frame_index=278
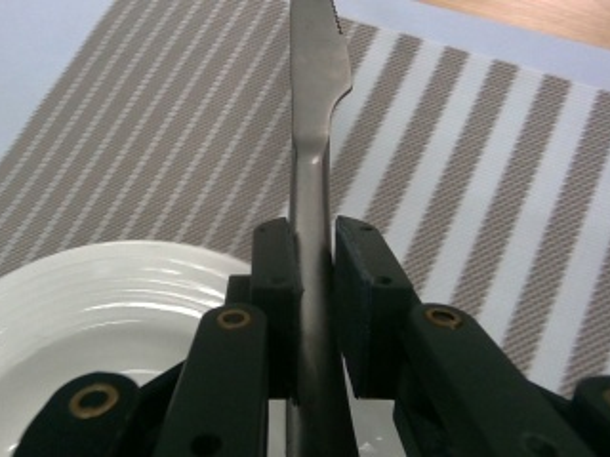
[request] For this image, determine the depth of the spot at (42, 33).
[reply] 23.0 cm
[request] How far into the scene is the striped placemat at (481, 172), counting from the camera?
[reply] 18.5 cm
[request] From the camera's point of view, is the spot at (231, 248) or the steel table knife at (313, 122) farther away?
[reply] the spot at (231, 248)
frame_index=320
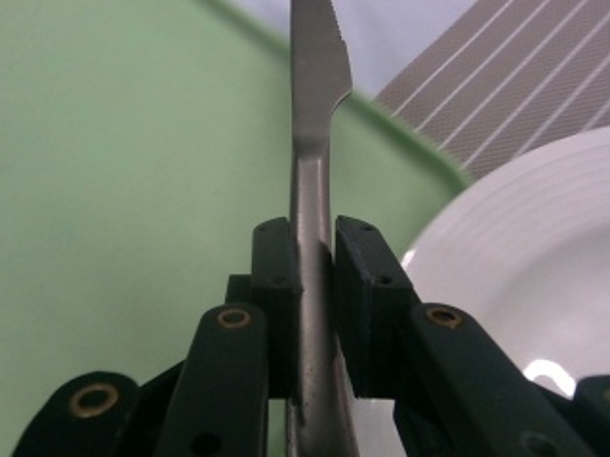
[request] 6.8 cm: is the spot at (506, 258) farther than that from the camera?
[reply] yes
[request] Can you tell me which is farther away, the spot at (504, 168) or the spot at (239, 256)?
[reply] the spot at (239, 256)
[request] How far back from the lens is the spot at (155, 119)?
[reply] 20.1 cm
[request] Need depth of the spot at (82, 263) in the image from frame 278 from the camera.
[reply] 14.8 cm
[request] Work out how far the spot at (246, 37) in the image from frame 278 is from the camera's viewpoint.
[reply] 21.8 cm
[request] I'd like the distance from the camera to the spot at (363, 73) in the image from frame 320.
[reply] 19.9 cm
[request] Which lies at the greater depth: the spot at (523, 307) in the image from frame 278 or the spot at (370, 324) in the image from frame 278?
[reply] the spot at (523, 307) in the image from frame 278
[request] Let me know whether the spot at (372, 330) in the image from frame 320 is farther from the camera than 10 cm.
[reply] no
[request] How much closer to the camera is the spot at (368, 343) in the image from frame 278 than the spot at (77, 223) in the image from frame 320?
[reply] 11.1 cm
